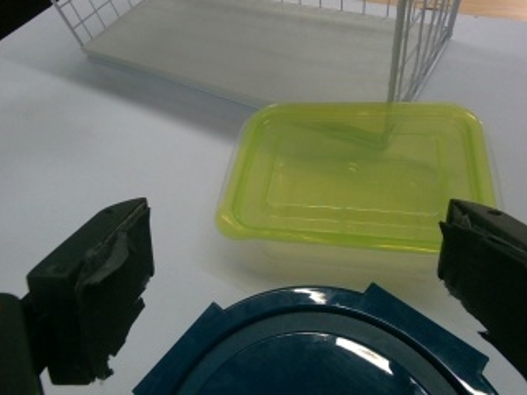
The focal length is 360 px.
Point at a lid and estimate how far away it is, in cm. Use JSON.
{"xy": [351, 171], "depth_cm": 22.5}
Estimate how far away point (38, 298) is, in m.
0.064
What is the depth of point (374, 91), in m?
0.307
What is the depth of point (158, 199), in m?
0.302
